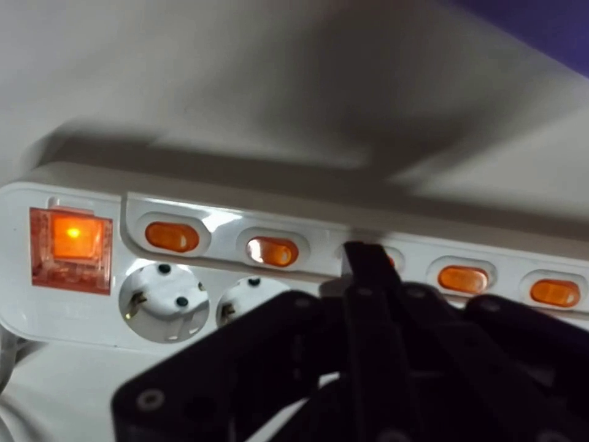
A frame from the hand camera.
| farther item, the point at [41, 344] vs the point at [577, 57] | the point at [41, 344] |
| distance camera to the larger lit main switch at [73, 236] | 18.2cm |
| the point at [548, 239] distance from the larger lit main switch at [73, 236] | 21.4cm |
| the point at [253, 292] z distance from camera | 20.9cm |
